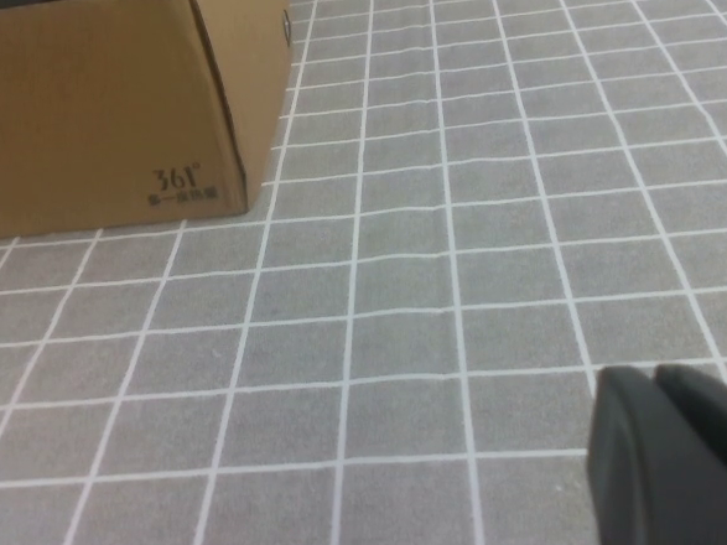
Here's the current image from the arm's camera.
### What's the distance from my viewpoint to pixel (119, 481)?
Roughly 11.1 inches

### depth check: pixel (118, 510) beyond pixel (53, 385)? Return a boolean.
False

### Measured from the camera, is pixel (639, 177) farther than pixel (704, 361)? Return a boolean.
True

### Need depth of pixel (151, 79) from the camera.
Roughly 14.0 inches

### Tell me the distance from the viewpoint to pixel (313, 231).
Roughly 15.3 inches

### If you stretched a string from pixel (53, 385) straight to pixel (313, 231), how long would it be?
Roughly 5.7 inches

